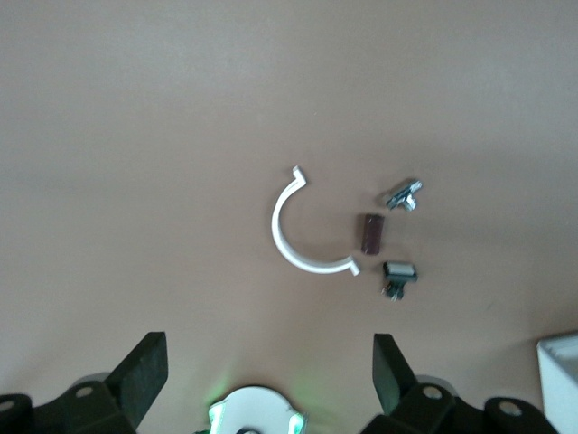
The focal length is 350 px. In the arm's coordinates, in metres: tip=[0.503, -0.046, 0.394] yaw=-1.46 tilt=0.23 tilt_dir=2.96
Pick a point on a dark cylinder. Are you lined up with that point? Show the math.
Dark cylinder: at (374, 221)
Going straight down, the gripper lands at: (301, 185)
Offset right in the image ≈ 0.111 m
Offset up in the image ≈ -0.055 m
Image right, in the arm's axes = (cos(yaw), sin(yaw)) = (cos(-1.46), sin(-1.46)) = (0.111, -0.994)
Image up, in the arm's axes = (-sin(yaw), cos(yaw)) = (0.994, 0.111)
Move = offset right * image right + offset up * image up = 0.111 * (0.111, -0.994) + (-0.055) * (0.994, 0.111) = (-0.042, -0.116) m
New position = tip + move = (0.503, -0.046) + (-0.042, -0.116) = (0.461, -0.162) m
Length of the move = sqrt((-0.042)^2 + (-0.116)^2) = 0.123 m
Lined up (within 0.02 m)? 0.123 >= 0.02, so no
